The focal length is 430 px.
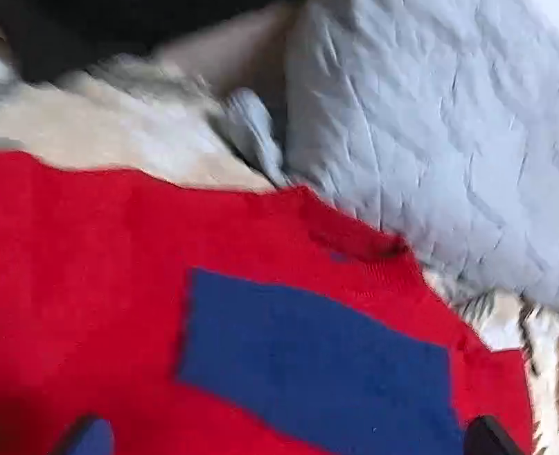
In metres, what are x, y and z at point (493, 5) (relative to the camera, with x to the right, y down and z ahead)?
(0.222, -0.246, 0.369)

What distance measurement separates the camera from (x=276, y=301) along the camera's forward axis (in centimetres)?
27.5

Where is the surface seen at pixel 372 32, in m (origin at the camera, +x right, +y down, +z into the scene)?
(0.076, -0.167, 0.329)

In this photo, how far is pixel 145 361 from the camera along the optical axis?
19.9 centimetres

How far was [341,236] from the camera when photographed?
1.148 feet

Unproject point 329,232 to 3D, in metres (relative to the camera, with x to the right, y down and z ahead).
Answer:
(0.040, 0.004, 0.344)

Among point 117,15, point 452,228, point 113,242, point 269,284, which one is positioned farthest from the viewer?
point 452,228

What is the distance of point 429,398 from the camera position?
0.29m

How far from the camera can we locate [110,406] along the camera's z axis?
17.3 cm

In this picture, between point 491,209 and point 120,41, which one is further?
point 491,209

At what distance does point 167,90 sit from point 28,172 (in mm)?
187

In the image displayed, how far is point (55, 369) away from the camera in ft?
0.55

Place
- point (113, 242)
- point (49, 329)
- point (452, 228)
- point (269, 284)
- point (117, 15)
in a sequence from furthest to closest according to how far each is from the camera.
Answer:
1. point (452, 228)
2. point (117, 15)
3. point (269, 284)
4. point (113, 242)
5. point (49, 329)

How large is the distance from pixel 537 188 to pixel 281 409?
0.40 meters

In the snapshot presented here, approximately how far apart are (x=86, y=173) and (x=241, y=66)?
0.24 metres

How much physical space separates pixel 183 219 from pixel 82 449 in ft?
0.65

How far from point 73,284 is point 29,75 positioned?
194 millimetres

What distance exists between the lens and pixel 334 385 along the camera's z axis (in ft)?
0.84

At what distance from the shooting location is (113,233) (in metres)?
0.23

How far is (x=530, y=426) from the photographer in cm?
34.0

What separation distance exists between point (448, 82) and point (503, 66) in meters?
0.09

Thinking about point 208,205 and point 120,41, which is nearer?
point 208,205

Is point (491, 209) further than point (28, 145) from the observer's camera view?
Yes
